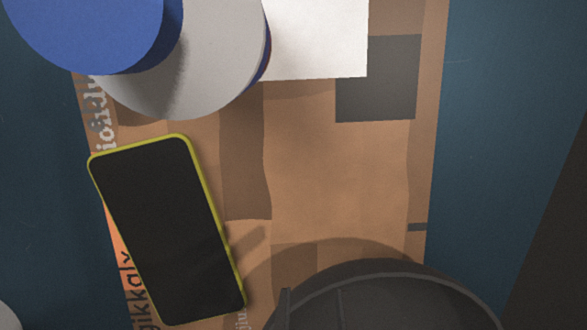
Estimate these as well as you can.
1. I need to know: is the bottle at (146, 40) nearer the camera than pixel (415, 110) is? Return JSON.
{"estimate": true}
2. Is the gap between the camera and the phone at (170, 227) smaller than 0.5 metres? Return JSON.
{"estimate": true}
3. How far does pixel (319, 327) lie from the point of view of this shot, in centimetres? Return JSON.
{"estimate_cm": 26.7}
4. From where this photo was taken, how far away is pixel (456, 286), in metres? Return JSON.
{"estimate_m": 0.192}
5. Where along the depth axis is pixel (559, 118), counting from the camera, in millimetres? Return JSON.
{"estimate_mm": 227}
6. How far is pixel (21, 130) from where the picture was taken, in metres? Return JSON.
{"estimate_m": 0.214}
